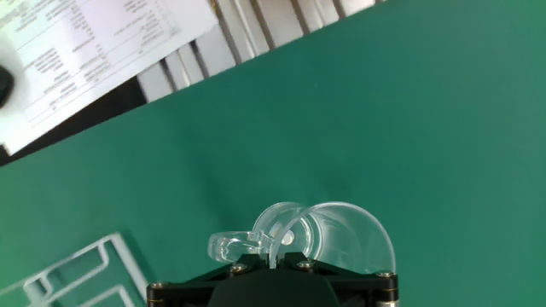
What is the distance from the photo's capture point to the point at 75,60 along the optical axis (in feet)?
1.20

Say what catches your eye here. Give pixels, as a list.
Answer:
- cup rack [81, 273]

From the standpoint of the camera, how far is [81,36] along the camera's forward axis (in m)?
0.36

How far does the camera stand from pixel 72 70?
366 mm

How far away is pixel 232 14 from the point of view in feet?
1.14

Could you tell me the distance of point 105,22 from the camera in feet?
1.18

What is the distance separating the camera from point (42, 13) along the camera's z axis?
1.193 feet
